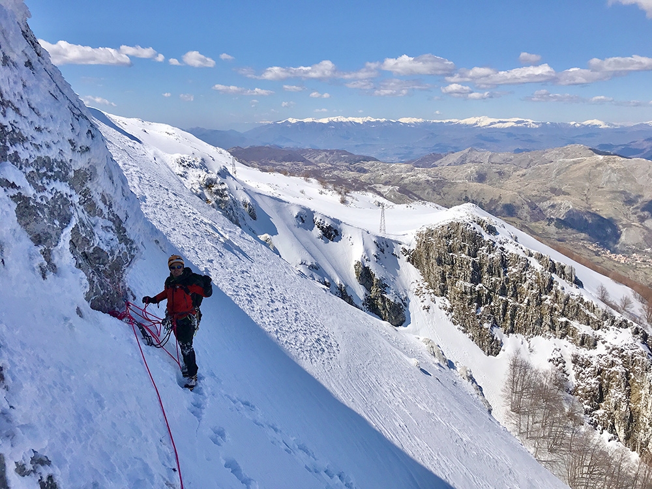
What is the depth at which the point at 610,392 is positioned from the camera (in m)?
43.7

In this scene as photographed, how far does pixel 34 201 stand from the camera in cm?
731

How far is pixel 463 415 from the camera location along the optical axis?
2045 centimetres

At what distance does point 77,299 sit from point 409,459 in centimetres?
1223

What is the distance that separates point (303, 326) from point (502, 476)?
11884 mm

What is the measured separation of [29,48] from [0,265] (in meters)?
6.44

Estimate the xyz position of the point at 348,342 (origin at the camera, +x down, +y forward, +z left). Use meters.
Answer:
(5.80, 20.62, -1.33)

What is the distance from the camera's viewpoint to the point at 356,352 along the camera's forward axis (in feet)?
65.7

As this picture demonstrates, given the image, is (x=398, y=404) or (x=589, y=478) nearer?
(x=398, y=404)

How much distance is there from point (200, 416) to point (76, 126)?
8.51 m

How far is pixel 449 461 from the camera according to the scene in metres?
14.7

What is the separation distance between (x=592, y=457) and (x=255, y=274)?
3879cm

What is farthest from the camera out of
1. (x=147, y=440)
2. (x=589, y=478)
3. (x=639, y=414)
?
(x=639, y=414)

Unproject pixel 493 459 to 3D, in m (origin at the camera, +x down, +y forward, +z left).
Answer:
(10.76, 17.48, -8.38)

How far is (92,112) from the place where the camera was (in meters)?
49.3

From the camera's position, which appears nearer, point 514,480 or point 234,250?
point 514,480

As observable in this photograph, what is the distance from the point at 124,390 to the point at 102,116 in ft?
181

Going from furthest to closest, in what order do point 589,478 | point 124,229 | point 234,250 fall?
1. point 589,478
2. point 234,250
3. point 124,229

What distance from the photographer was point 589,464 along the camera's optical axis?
34750mm

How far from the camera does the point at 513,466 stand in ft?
60.4

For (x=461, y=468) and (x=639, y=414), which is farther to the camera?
(x=639, y=414)

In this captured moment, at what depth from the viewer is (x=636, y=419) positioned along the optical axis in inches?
1652

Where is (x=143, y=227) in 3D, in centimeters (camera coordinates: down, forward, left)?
(-62, 1292, 675)
